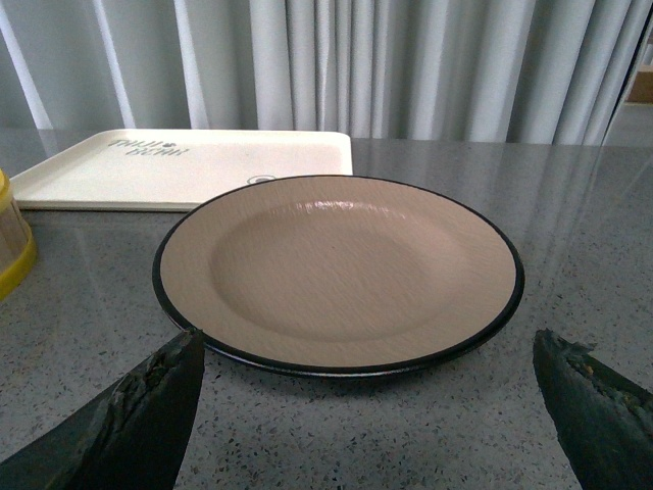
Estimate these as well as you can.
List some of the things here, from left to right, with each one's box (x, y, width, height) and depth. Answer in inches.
1. yellow and beige cup: [0, 169, 37, 131]; 12.1 in
2. brown plate: [153, 176, 371, 201]; 11.3 in

